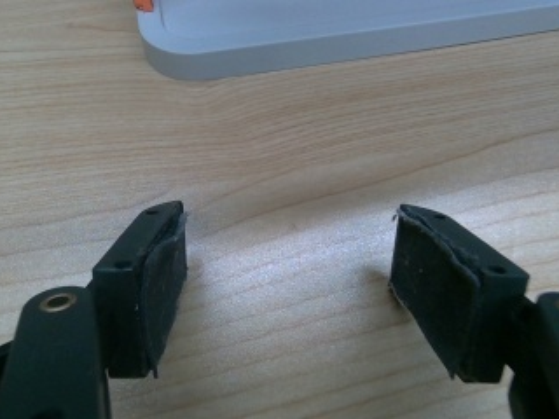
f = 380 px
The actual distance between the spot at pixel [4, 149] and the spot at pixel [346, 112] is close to 12.2 centimetres.
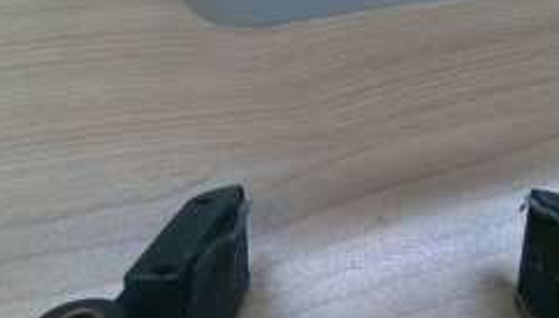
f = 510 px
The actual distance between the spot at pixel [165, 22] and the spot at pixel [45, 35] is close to 3.5 centimetres.
